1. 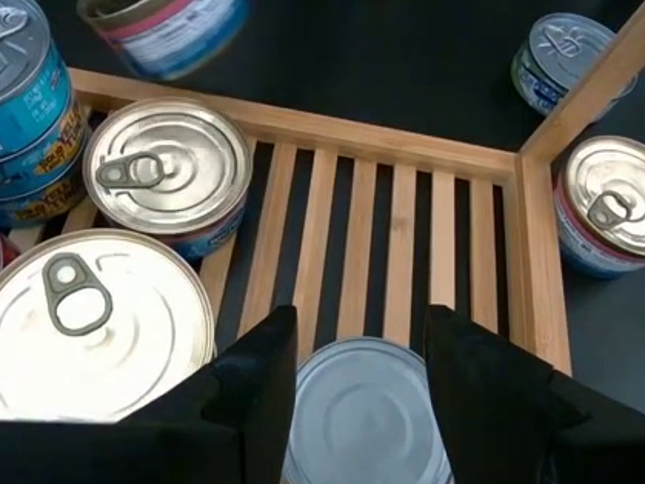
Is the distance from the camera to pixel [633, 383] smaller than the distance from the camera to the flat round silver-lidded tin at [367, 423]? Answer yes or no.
No.
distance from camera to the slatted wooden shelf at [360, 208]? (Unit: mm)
318 mm.
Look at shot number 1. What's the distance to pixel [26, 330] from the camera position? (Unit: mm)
172 mm.
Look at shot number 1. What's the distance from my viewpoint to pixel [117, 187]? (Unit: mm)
248 mm.
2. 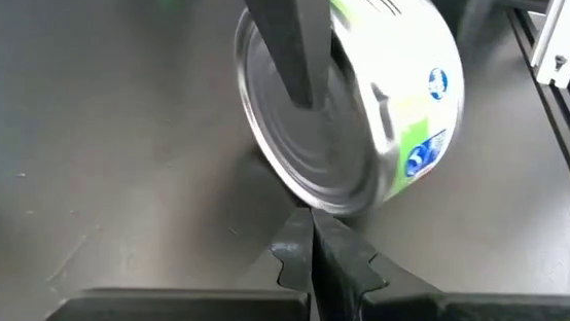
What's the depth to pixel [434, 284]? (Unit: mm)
135 mm.
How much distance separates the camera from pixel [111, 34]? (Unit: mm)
200 mm.
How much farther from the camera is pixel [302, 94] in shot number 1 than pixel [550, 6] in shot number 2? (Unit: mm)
113 mm.
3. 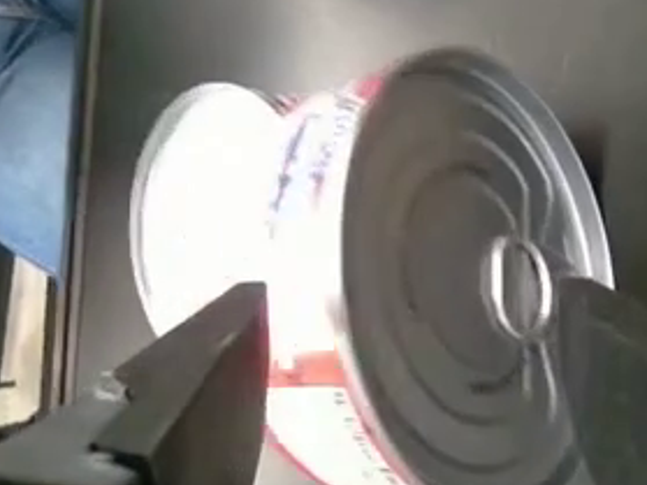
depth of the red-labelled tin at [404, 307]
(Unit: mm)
121 mm.
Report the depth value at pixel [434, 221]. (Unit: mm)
128 mm.
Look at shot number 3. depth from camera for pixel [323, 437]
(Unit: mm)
124 mm.
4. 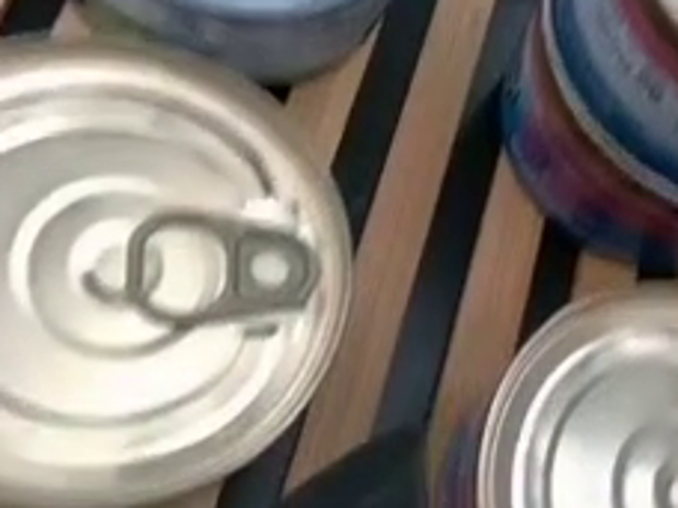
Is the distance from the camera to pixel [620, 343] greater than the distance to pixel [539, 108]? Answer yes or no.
No.
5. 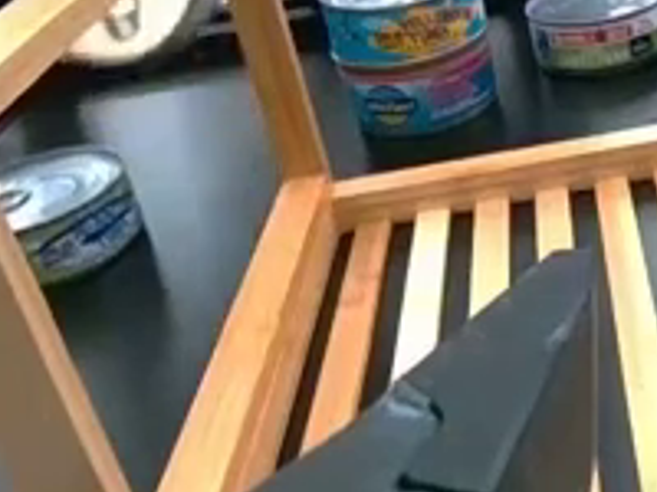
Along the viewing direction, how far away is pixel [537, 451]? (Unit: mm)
74 mm.
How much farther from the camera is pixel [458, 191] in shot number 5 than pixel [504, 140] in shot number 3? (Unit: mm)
349 mm.
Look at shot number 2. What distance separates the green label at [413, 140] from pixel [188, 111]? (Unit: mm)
115 mm.
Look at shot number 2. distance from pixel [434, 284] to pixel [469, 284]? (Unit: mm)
15 mm.
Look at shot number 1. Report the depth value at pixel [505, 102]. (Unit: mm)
385 mm.
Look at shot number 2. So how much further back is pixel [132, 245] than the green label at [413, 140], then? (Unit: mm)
27 mm.
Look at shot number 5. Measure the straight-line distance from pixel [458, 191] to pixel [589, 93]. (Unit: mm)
128 mm.
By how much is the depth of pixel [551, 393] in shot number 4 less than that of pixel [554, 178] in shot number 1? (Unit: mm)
141 mm.
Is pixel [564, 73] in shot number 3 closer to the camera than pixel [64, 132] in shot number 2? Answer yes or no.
No.
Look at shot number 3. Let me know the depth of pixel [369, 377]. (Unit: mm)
114 mm.
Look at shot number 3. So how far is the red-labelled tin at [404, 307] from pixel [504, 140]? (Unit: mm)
41 mm.
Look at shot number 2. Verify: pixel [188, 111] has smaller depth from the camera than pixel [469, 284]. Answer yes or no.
No.
